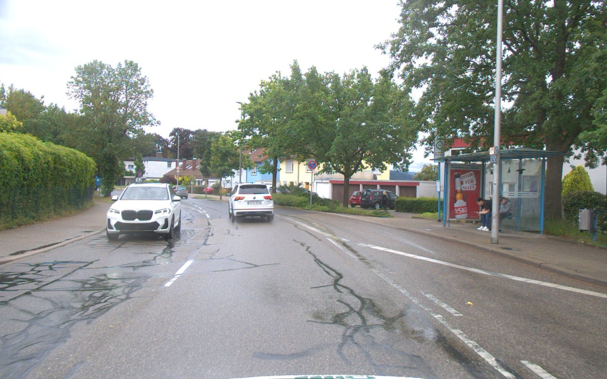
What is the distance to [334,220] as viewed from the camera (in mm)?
22523

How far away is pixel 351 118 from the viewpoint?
33.1m

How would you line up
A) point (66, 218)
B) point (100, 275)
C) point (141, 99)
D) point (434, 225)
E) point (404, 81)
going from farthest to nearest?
point (141, 99) → point (66, 218) → point (404, 81) → point (434, 225) → point (100, 275)

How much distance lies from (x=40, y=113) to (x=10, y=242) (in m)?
47.6

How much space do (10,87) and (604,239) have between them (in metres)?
55.0

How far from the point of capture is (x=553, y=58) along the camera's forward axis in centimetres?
1611

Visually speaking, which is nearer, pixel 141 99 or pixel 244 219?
pixel 244 219

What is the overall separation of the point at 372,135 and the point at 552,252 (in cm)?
2077

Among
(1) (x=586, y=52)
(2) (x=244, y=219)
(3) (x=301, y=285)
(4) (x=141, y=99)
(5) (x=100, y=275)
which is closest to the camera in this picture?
(3) (x=301, y=285)

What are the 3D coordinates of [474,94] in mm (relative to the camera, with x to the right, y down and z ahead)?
(5960, -3173, 18391)

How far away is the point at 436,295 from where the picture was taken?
720 cm

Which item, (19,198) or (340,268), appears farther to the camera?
(19,198)

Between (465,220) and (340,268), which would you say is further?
(465,220)

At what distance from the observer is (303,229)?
60.4 feet

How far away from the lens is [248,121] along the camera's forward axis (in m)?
40.6

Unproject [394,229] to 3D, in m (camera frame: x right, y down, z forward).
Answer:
(2.98, 1.41, 17.71)

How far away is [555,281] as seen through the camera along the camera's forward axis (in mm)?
8143

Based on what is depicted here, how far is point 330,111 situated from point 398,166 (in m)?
6.14

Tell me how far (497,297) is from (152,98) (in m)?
48.5

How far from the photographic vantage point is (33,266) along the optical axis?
1040 centimetres

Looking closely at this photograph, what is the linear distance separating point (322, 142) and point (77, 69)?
26714mm

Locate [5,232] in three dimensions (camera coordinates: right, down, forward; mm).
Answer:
(-9448, 1376, 15939)

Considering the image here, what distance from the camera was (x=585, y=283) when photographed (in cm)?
808
